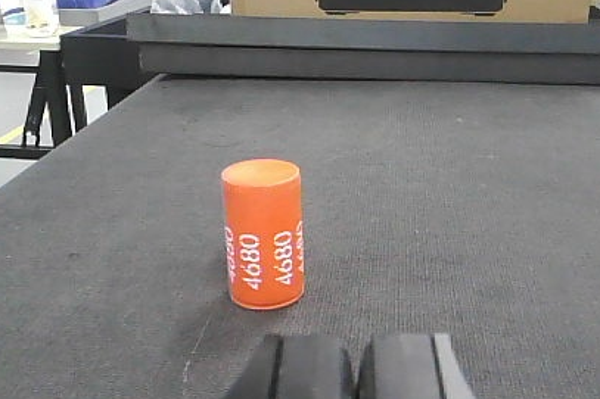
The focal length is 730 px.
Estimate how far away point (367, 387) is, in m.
0.096
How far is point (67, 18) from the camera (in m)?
1.513
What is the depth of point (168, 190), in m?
0.603
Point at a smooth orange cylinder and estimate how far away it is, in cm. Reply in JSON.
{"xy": [260, 186], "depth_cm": 39.7}
